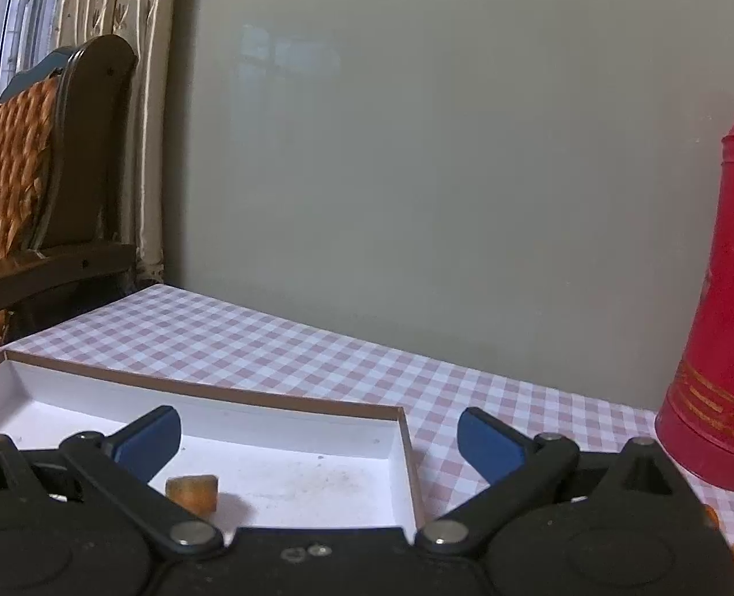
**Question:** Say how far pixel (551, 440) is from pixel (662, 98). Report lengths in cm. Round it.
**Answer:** 44 cm

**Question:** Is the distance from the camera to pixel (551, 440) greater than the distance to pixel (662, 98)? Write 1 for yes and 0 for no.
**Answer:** 0

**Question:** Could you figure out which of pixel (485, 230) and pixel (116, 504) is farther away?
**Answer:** pixel (485, 230)

